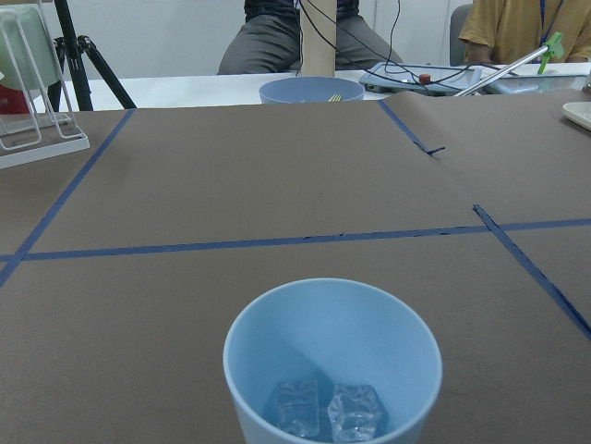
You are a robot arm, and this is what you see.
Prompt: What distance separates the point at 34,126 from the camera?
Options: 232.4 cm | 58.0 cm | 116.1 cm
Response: 58.0 cm

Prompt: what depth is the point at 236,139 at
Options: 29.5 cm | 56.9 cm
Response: 56.9 cm

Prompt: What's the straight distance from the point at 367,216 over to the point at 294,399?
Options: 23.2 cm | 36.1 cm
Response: 23.2 cm

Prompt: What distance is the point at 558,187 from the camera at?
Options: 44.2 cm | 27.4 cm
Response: 44.2 cm

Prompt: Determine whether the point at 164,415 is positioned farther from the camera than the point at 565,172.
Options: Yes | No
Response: No

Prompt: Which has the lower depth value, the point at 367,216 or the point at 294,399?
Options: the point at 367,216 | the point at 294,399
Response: the point at 294,399

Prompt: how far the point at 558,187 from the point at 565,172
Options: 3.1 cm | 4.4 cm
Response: 4.4 cm

